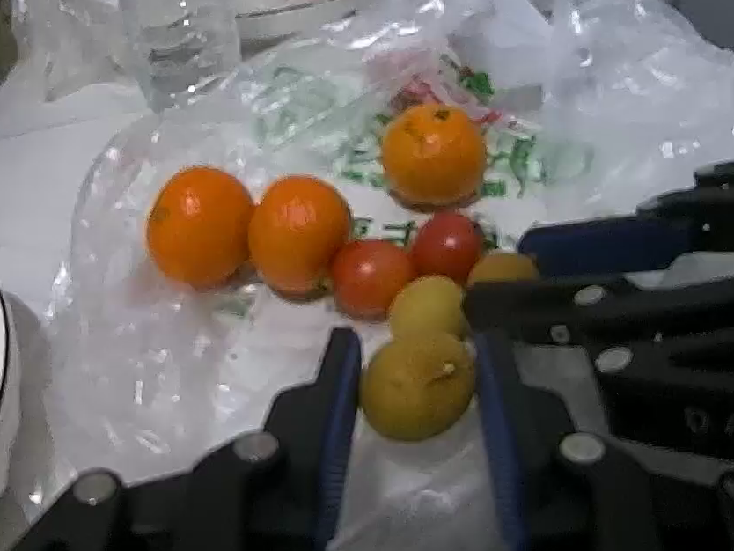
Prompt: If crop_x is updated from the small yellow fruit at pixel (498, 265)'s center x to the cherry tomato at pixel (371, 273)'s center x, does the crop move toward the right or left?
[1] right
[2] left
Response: 2

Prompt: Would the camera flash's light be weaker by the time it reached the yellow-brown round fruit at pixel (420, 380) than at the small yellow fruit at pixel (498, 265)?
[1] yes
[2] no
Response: 2

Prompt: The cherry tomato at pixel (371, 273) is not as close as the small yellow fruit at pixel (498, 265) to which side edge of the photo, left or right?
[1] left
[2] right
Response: 2

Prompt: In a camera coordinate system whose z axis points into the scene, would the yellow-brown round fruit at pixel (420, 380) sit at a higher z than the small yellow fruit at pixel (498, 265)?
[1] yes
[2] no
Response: 2

